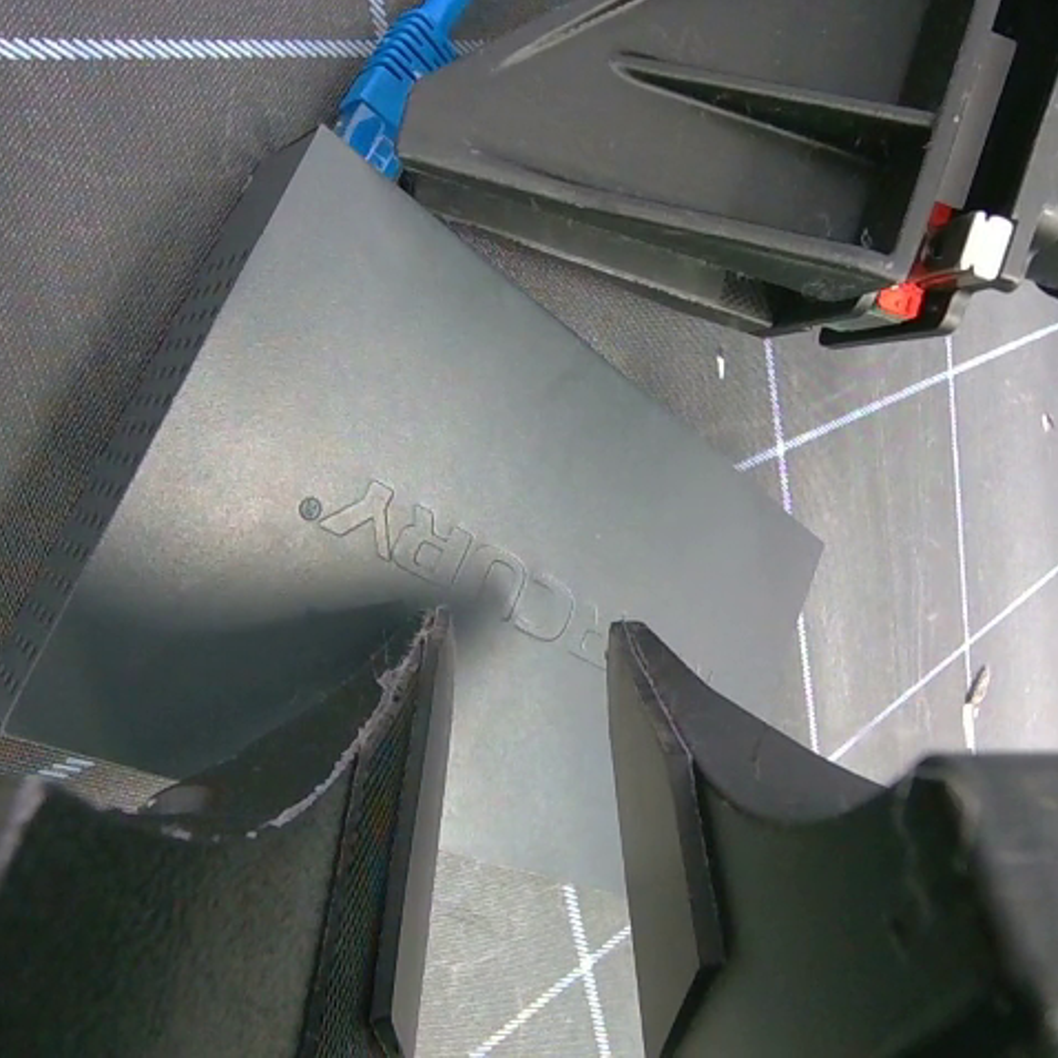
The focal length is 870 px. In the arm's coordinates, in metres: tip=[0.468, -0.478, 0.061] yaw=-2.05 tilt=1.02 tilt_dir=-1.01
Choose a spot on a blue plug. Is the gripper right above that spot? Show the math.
Blue plug: at (415, 49)
Spot straight below the gripper: (483, 628)
Offset right in the picture ≈ -0.011 m
Offset up in the picture ≈ 0.101 m
Picture right, in the arm's axes = (cos(yaw), sin(yaw)) = (cos(-2.05), sin(-2.05)) = (-0.461, -0.887)
Picture up, in the arm's axes = (-sin(yaw), cos(yaw)) = (0.887, -0.461)
Move = offset right × picture right + offset up × picture up = -0.011 × (-0.461, -0.887) + 0.101 × (0.887, -0.461) = (0.095, -0.037) m
New position = tip + move = (0.468, -0.478) + (0.095, -0.037) = (0.563, -0.515) m
Distance to move = √(0.095² + (-0.037)²) = 0.102 m
Lined up (within 0.02 m)? 0.102 ≥ 0.02, so no
